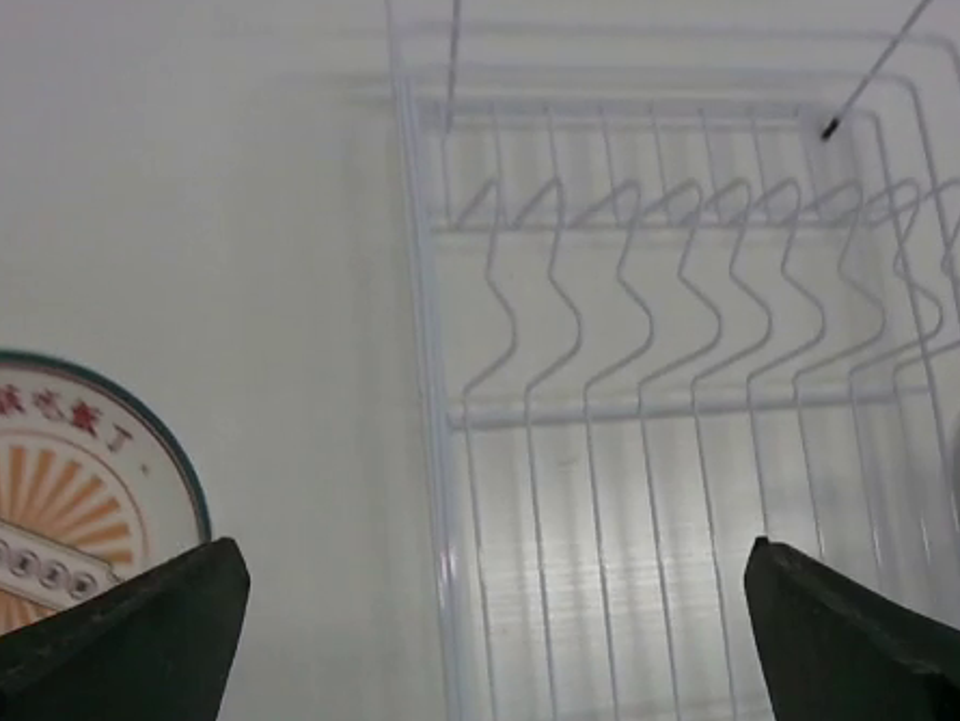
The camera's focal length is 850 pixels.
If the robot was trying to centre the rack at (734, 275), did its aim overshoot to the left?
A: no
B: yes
B
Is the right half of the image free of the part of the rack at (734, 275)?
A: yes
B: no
B
